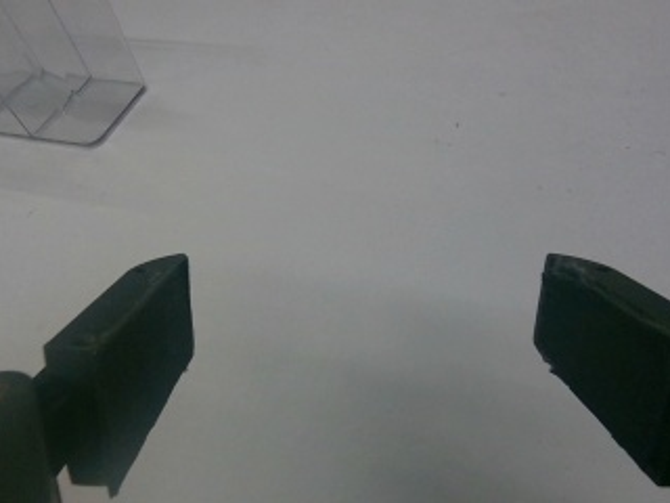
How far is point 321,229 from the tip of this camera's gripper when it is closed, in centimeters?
8.4

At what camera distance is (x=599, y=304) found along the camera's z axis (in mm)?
79

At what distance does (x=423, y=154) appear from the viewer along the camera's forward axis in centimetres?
21.8

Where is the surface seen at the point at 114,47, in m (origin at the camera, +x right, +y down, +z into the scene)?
(-0.120, -0.111, 0.241)

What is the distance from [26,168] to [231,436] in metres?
0.188

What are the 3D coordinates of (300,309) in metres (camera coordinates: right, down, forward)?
(-0.013, 0.022, 0.172)

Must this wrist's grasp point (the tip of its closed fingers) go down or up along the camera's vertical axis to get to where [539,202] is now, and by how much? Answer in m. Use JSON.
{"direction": "up", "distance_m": 0.027}

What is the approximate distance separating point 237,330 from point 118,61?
0.584 ft

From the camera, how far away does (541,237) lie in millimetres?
184

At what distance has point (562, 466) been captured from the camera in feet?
0.441

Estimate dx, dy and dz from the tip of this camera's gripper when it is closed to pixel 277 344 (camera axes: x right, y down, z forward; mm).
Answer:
(-26, 27, 51)

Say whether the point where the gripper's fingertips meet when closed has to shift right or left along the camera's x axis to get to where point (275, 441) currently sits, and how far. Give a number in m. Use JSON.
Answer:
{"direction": "left", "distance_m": 0.025}

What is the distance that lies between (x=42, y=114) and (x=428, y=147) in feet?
0.660

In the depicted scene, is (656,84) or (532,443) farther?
(656,84)

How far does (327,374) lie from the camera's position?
0.512 ft

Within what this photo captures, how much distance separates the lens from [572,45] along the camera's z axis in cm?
26.2

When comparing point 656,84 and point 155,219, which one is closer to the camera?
point 155,219

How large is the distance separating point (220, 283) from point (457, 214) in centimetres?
10.2

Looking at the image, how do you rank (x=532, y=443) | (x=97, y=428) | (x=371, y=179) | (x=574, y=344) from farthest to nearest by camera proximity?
(x=371, y=179) → (x=532, y=443) → (x=574, y=344) → (x=97, y=428)

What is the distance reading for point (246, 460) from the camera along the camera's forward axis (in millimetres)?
141

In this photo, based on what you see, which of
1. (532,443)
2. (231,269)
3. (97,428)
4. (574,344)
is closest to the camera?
(97,428)

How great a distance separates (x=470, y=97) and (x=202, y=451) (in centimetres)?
20.8

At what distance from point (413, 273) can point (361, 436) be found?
0.212 ft

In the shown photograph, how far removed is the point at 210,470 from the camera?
14.0 centimetres

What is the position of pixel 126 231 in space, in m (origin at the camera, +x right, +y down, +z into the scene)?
(-0.094, -0.009, 0.202)

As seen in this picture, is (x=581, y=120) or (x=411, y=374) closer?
(x=411, y=374)

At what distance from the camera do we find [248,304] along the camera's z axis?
175 millimetres
